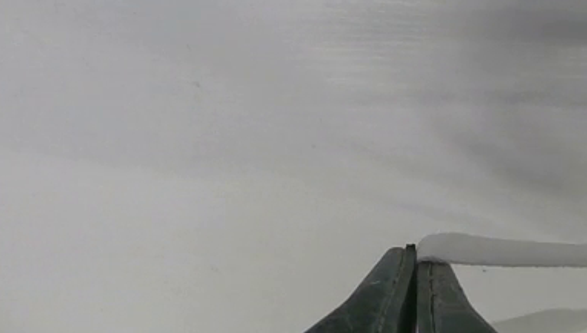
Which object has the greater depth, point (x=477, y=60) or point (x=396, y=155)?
Point (x=396, y=155)
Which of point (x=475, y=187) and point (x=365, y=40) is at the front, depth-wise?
Point (x=365, y=40)
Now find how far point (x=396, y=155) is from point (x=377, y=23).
~1.8 inches
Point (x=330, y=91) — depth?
~7.1 inches
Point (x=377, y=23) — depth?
~6.3 inches
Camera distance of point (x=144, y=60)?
~7.6 inches
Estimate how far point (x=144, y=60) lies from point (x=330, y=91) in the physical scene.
~2.0 inches
